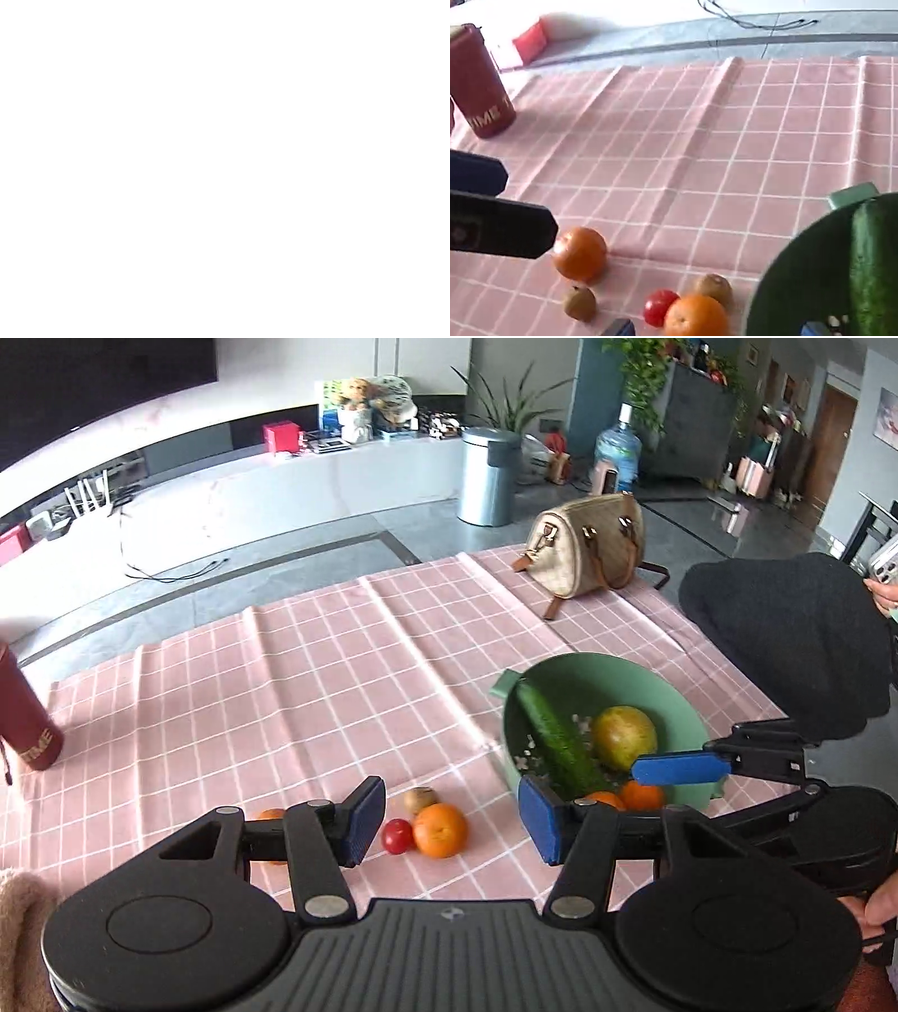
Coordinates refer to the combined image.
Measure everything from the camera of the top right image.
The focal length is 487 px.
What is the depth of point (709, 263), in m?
0.379
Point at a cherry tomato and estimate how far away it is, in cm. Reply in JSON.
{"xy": [659, 306], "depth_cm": 33.5}
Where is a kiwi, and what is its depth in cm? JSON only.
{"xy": [716, 288], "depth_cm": 33.5}
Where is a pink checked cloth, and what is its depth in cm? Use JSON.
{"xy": [727, 143], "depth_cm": 48.8}
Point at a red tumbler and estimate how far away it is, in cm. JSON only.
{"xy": [475, 85], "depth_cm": 57.2}
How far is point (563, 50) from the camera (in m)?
1.859
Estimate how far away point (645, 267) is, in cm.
39.1
